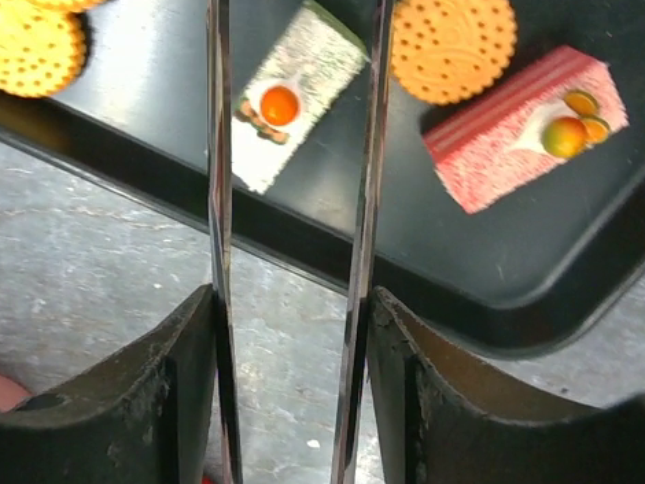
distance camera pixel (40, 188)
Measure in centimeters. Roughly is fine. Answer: 24
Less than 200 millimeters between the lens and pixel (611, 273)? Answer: no
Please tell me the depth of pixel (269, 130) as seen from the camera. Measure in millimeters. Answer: 188
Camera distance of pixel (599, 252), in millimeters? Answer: 250
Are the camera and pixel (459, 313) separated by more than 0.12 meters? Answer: yes
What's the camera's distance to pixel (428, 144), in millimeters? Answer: 218
